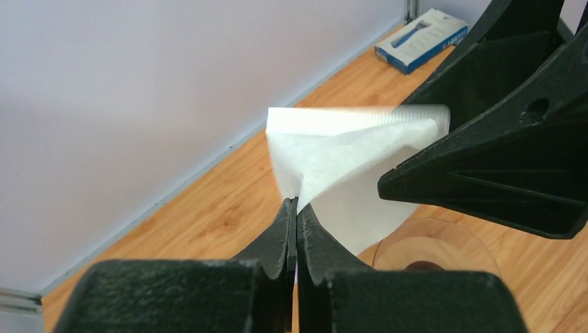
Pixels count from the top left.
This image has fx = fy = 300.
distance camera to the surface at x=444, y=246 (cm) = 36.1
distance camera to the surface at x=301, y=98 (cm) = 77.0
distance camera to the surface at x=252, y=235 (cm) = 60.0
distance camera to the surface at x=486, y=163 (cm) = 11.7
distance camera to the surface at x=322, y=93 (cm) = 76.0
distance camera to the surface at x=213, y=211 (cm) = 65.7
